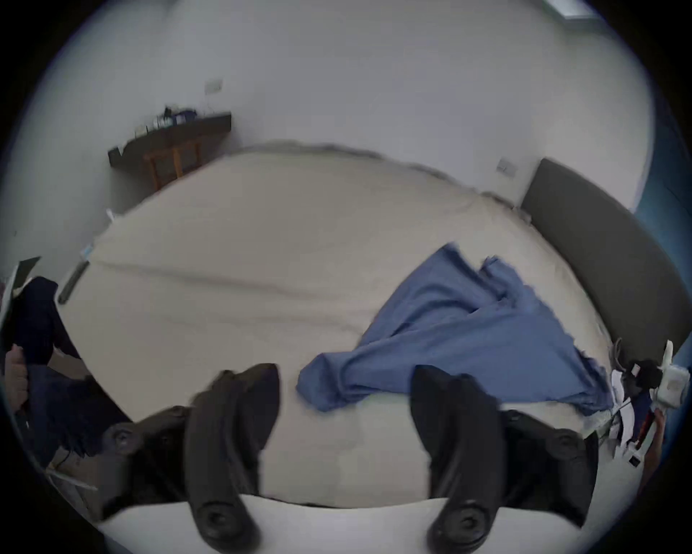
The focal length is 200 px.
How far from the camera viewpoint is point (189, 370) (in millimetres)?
203

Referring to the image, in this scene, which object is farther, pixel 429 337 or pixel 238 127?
pixel 238 127

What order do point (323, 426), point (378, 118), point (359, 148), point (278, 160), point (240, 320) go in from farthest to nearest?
point (359, 148)
point (378, 118)
point (278, 160)
point (240, 320)
point (323, 426)

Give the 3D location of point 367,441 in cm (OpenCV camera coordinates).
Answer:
(2.4, 18.9, 18.7)

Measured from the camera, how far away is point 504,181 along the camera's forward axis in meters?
1.095

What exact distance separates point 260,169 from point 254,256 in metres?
0.587

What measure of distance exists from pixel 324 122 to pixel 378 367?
1404 mm

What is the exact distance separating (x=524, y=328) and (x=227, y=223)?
29.00 inches

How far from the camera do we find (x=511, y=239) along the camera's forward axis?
68.3cm

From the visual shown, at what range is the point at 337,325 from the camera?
297 mm

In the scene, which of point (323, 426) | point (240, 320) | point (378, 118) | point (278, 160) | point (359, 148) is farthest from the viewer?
point (359, 148)

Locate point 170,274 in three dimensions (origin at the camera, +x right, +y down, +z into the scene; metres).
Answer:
(-0.341, -0.006, 0.303)

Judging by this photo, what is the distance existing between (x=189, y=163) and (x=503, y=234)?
1911 millimetres

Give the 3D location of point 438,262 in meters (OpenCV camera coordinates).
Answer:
(0.216, -0.036, 0.450)

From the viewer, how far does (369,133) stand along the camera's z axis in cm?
109.5

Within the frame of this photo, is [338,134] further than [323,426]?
Yes

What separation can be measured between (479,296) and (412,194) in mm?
520

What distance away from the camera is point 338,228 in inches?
18.92

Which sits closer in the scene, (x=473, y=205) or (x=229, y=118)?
(x=473, y=205)

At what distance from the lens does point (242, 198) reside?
1.756ft

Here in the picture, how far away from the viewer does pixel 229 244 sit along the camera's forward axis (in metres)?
0.385

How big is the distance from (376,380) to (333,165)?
92.4cm

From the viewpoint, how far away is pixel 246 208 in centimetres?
49.8
